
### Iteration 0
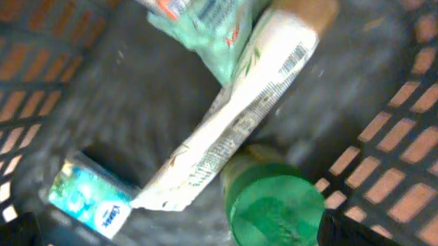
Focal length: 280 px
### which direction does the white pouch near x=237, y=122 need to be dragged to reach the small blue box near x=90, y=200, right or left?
left


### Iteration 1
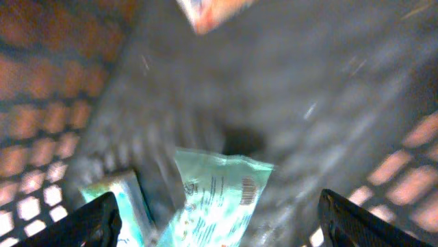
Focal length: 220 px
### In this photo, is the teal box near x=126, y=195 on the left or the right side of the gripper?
left

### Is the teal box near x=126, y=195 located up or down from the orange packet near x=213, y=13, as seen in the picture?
down

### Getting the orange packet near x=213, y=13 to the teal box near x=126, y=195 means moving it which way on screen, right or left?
left

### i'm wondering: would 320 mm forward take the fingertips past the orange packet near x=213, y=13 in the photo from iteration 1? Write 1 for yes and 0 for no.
1

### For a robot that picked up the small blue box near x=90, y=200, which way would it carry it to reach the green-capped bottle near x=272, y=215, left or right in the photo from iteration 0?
right

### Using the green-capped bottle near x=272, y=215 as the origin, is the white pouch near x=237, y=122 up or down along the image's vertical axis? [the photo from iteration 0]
up

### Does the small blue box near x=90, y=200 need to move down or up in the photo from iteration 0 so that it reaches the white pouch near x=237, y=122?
up

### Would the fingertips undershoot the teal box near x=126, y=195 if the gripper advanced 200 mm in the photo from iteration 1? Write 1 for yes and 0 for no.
0

